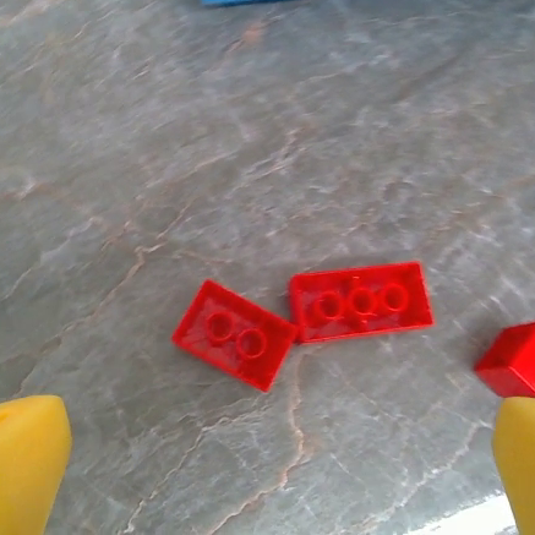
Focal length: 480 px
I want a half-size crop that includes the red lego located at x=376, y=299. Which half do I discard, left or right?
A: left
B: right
A
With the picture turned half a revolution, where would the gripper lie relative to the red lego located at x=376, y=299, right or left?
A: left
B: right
B
